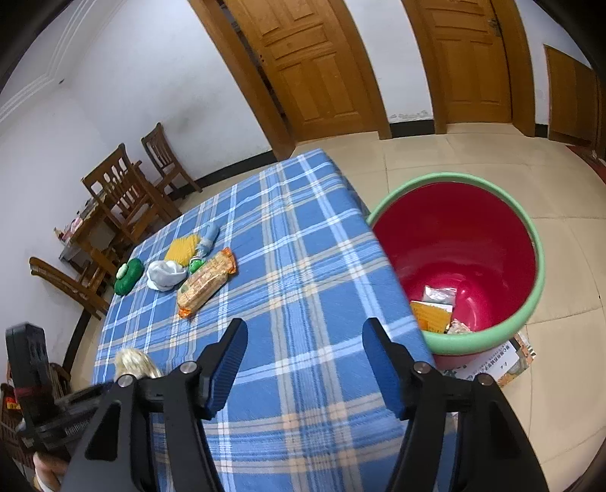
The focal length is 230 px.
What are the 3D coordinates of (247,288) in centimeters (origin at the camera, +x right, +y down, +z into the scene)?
(-6.4, 2.9, 25.9)

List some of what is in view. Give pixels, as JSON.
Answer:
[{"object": "red bin", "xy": [530, 295]}]

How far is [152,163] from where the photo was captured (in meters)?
2.095

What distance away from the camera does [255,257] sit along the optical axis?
0.289m

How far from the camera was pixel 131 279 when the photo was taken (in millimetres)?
391

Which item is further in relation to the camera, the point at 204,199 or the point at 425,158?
the point at 204,199

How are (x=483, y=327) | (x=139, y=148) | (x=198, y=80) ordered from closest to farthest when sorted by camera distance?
(x=483, y=327) → (x=198, y=80) → (x=139, y=148)

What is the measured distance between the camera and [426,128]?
1341 millimetres

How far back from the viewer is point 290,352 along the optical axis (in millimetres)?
189

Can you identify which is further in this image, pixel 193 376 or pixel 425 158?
pixel 425 158

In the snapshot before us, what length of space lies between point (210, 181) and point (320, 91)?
4.740 ft

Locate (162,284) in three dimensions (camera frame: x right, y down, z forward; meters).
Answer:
(-0.213, 0.033, 0.304)

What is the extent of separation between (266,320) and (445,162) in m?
1.423

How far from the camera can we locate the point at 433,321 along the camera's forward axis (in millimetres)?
370

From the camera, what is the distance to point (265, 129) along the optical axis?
1.685 meters

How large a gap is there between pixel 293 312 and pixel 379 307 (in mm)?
79

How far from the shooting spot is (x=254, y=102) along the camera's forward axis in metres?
1.493

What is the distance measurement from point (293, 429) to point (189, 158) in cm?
251.1
